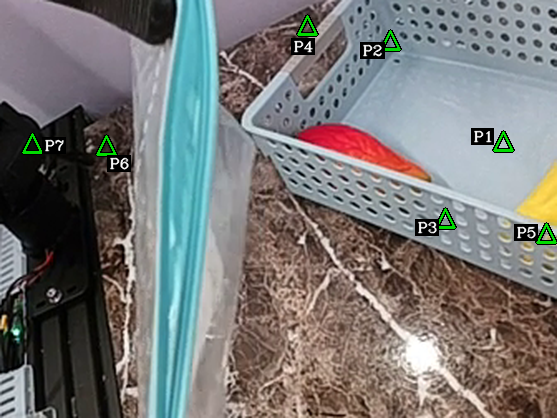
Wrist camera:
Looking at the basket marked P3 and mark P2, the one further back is mark P2.
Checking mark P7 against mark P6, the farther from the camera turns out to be mark P6.
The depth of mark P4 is sixty-three centimetres.
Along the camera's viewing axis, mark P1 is forty-three centimetres out.
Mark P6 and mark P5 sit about forty-eight centimetres from each other.
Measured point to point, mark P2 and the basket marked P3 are twenty-four centimetres apart.
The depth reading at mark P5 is twenty-eight centimetres.
